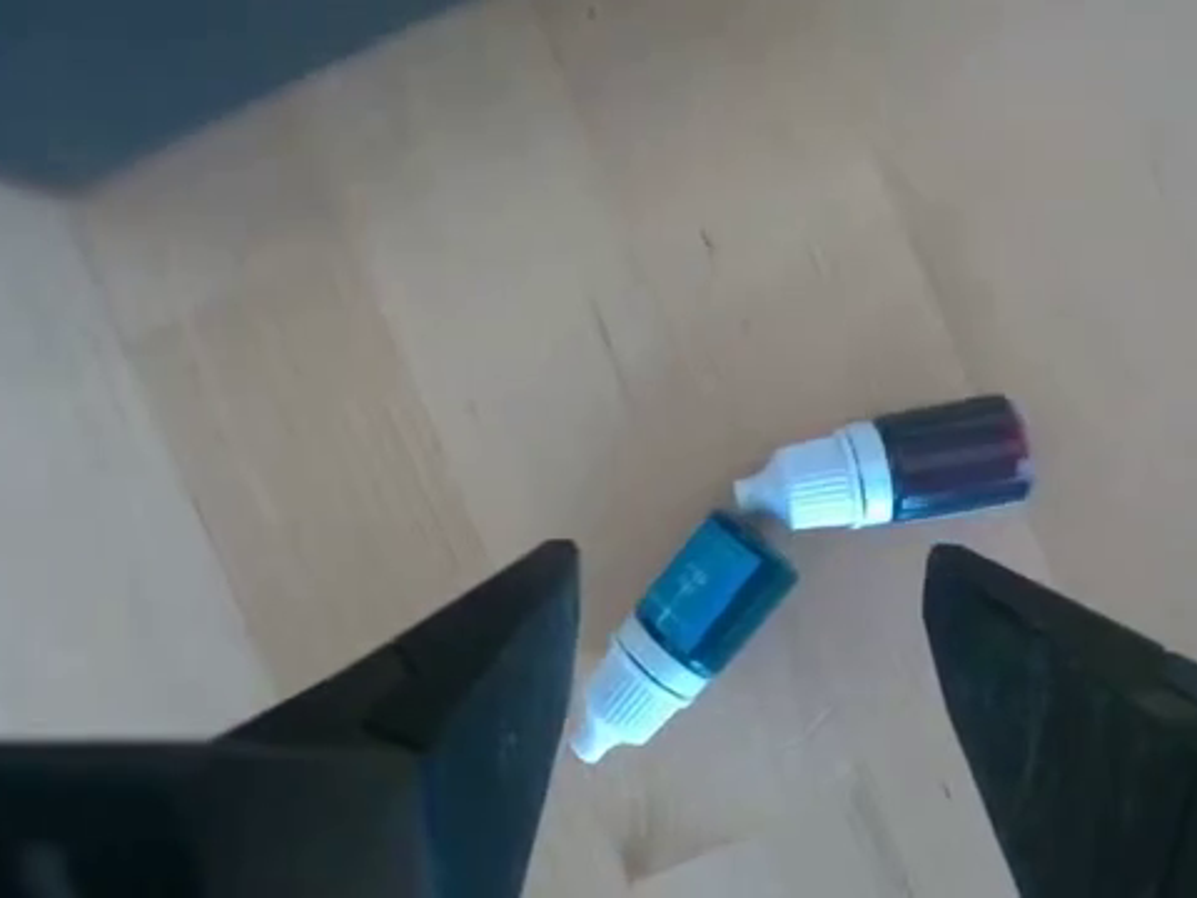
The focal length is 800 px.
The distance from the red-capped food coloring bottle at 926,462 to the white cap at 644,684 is 6 cm.
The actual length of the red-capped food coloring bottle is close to 5 cm.
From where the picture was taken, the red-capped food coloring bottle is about 13 cm away.
